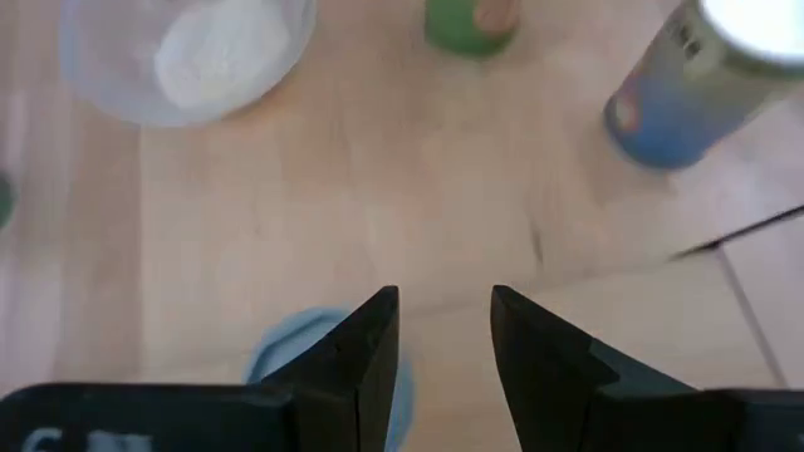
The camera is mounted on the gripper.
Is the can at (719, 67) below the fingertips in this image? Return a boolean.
false

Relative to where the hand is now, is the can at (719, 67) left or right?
right

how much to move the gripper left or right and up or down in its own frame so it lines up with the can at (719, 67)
4.9 inches right, 2.5 inches up

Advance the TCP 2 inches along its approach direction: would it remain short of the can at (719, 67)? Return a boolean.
true

